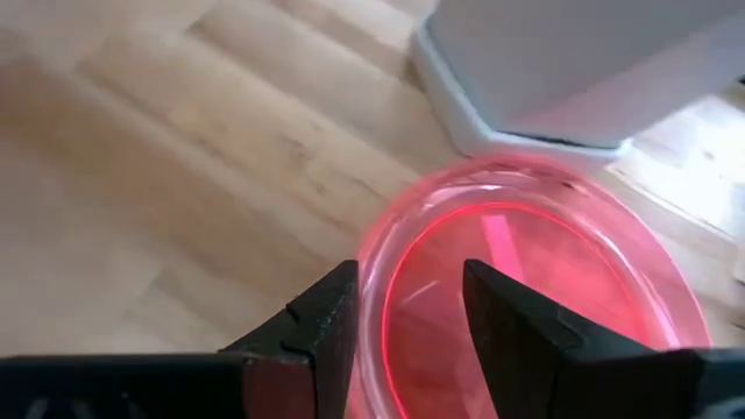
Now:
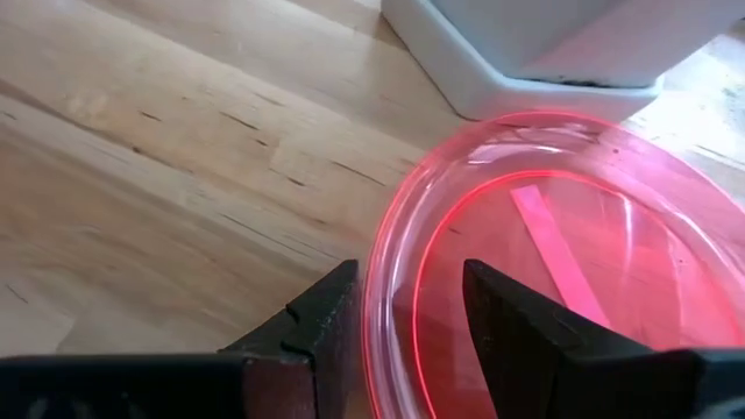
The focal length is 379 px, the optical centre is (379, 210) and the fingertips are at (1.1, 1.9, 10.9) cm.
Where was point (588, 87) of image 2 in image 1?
[559, 144]
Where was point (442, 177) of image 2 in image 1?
[430, 199]
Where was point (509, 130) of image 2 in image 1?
[490, 170]
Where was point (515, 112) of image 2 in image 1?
[497, 156]
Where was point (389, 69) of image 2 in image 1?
[407, 107]
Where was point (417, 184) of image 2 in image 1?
[408, 201]
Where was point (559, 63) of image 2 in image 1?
[540, 123]
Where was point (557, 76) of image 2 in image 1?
[535, 133]
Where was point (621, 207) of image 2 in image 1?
[574, 241]
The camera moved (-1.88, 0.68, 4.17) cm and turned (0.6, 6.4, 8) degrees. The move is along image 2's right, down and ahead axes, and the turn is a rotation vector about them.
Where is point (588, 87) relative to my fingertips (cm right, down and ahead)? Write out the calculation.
Match in image 1: (559, 144)
Lens distortion: small
Without the rotation = (559, 144) rotated by (-0.6, -6.4, -8) degrees = (499, 130)
Disparity in x = 499 - 588 = -89 px
Pixels from centre = 499 - 379 = 120 px
Depth = (focal length · move right - pixels from centre · move ahead) / disparity = (379 · (-1.88) - 120 · 4.17) / (-89) = (-712.52 - 500.4) / (-89) = -1212.92 / (-89) = 13.6 cm
Right of the camera = (x - centre x) · depth / focal length = (588 - 379) · 13.6 / 379 = 7.5 cm
Down from the camera = (y - centre y) · depth / focal length = (87 - 210) · 13.6 / 379 = -4.4 cm
Offset = (right, down, depth) - fingertips = (7.5, -4.4, 13.6) - (1.1, 1.9, 10.9) = (6.4, -6.3, 2.7) cm
Between the fingers? no
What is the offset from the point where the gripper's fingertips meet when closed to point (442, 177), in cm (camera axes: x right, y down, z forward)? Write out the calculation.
Match in image 1: (430, 199)
Lens distortion: small
Without the rotation = (430, 199) rotated by (-0.6, -6.4, -8) degrees = (386, 199)
Disparity in x = 386 - 442 = -56 px
Pixels from centre = 386 - 379 = 7 px
Depth = (focal length · move right - pixels from centre · move ahead) / disparity = (379 · (-1.88) - 7 · 4.17) / (-56) = (-712.52 - 29.19) / (-56) = -741.71 / (-56) = 13.2 cm
Right of the camera = (x - centre x) · depth / focal length = (442 - 379) · 13.2 / 379 = 2.2 cm
Down from the camera = (y - centre y) · depth / focal length = (177 - 210) · 13.2 / 379 = -1.1 cm
Offset = (right, down, depth) - fingertips = (2.2, -1.1, 13.2) - (1.1, 1.9, 10.9) = (1.1, -3.0, 2.3) cm
Between the fingers? no
